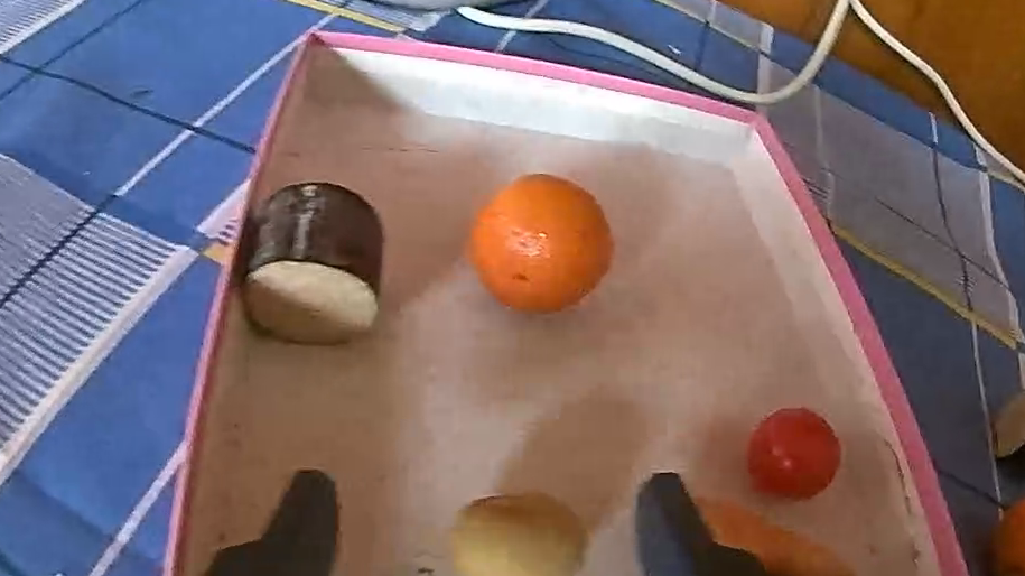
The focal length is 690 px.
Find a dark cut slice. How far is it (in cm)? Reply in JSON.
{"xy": [314, 263], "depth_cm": 15.4}
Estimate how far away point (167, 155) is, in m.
0.217
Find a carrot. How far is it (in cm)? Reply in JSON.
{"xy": [782, 546], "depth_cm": 15.1}
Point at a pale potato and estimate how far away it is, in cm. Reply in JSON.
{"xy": [519, 546], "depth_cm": 13.2}
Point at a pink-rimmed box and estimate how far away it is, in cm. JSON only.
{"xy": [816, 241], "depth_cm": 21.9}
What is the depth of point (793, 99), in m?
0.351
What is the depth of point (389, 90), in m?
0.244
